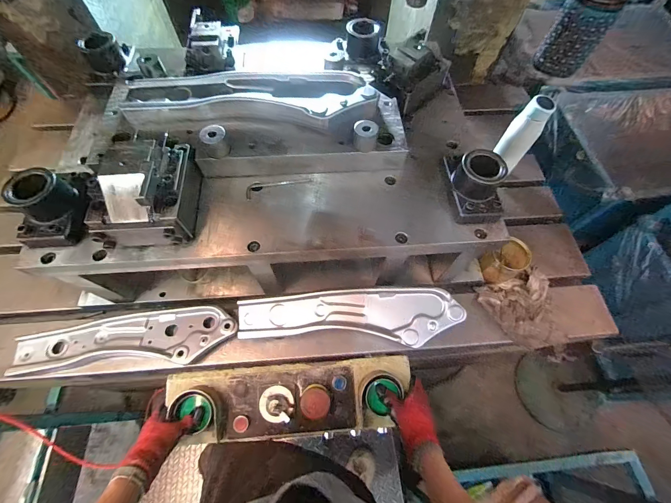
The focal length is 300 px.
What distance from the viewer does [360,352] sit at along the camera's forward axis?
24.81 inches

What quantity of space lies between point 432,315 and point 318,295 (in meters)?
0.22

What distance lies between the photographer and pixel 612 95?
179.2 cm

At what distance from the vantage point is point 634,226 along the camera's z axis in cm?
148.1

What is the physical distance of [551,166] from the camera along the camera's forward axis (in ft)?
6.21

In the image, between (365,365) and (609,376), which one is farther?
(609,376)

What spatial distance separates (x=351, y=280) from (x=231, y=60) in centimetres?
51.6

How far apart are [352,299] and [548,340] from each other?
0.44 m

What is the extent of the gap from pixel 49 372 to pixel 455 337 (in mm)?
826

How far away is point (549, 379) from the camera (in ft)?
5.49

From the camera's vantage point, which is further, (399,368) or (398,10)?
(398,10)

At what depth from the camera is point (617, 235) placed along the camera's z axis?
157.2 cm

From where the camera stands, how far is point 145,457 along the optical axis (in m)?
0.47

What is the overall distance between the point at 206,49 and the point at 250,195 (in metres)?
0.31

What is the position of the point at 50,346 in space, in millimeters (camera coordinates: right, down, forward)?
(-575, 192, 602)

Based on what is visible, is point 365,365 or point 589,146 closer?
point 365,365

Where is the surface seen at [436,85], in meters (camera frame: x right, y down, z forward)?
(0.213, -0.351, 0.628)

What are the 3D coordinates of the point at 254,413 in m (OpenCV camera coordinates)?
(-0.163, 0.324, 0.597)

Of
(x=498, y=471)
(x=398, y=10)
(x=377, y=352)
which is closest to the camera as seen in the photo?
(x=377, y=352)

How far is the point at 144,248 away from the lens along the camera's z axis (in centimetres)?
47.2

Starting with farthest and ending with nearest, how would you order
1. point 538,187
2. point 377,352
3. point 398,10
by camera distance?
point 398,10 → point 538,187 → point 377,352

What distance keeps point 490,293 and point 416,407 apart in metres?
0.29

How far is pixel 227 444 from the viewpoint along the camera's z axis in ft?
1.89
